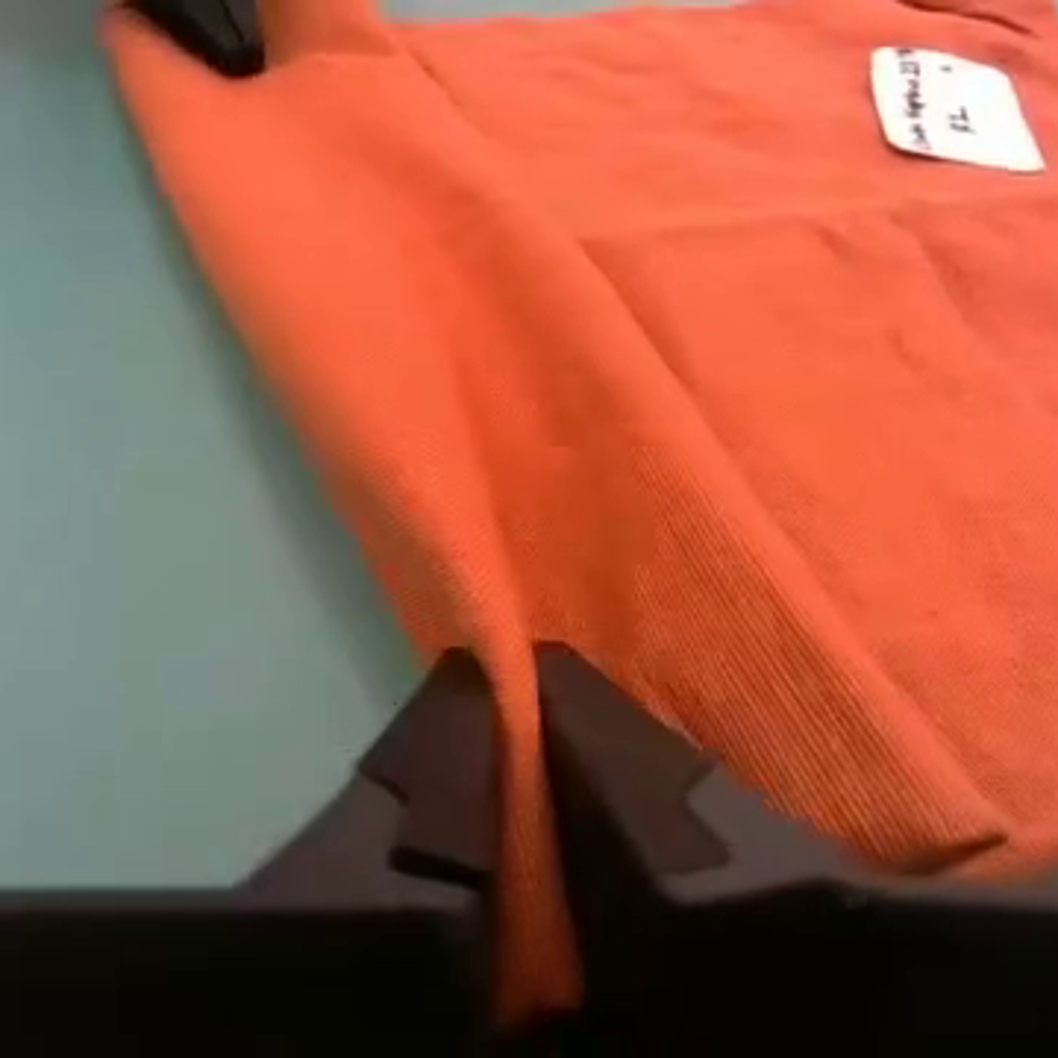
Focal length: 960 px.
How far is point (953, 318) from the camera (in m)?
0.18
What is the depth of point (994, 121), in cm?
22.6
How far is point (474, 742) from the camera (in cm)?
8.0
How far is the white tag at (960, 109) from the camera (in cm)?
23.7
